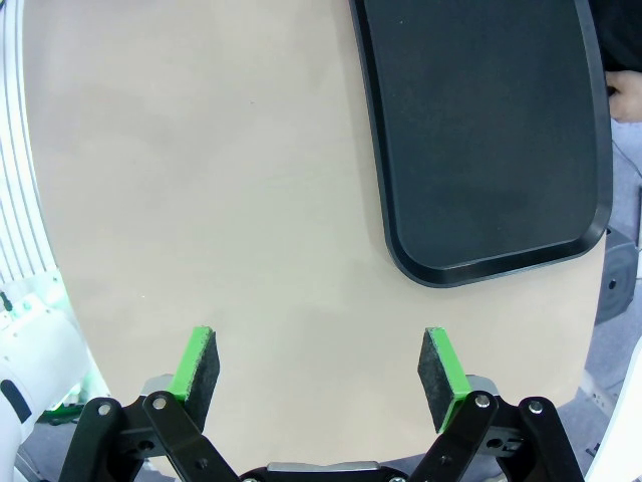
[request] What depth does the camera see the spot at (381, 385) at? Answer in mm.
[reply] About 363 mm.
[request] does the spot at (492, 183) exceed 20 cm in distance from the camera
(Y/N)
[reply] Y.
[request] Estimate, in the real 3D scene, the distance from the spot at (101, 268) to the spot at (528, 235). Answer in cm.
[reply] About 42.2 cm.
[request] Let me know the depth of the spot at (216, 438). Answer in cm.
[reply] About 37.6 cm.
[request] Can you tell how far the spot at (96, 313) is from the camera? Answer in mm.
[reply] About 323 mm.
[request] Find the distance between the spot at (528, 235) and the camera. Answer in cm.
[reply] About 32.1 cm.
